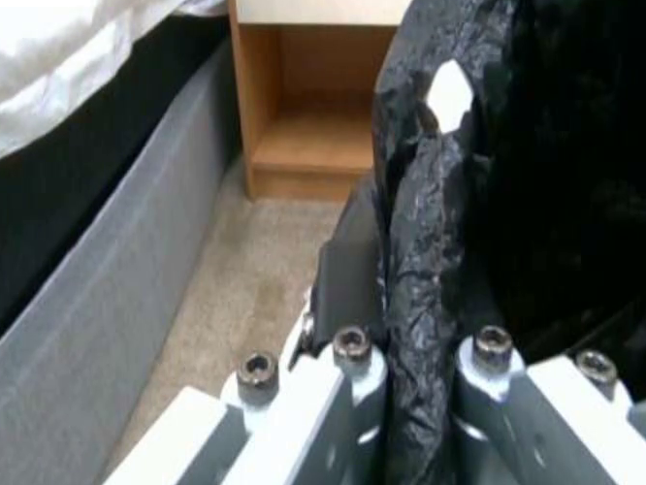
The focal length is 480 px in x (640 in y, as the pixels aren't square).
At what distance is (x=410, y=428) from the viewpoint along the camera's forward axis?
3.53 inches

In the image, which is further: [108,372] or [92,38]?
[108,372]

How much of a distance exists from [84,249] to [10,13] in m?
0.25

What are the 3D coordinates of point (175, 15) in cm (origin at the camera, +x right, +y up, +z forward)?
(-25.4, 29.6, 82.7)

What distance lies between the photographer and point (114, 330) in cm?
60.0

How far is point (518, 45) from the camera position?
4.90 inches

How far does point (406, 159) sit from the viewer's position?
0.11 metres

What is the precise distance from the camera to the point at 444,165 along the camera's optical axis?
0.11 metres

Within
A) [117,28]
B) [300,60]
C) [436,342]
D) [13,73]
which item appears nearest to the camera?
[436,342]

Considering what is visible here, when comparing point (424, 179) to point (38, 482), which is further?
point (38, 482)

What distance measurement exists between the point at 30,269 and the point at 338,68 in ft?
2.67

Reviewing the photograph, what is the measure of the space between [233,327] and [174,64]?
1.184ft

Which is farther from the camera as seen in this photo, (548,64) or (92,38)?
(92,38)

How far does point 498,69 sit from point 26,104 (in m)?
0.43

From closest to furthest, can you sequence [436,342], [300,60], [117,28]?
[436,342] → [117,28] → [300,60]

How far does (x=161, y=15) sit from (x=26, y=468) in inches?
16.91

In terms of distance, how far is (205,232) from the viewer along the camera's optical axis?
908 mm

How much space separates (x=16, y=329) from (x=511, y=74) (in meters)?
0.52

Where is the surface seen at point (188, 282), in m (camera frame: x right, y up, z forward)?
(-0.226, -0.051, 0.822)

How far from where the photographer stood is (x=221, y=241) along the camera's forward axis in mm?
911

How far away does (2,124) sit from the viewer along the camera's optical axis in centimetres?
39.9

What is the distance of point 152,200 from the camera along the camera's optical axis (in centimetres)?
69.1

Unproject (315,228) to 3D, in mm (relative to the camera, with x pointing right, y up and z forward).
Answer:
(-12, 21, 924)
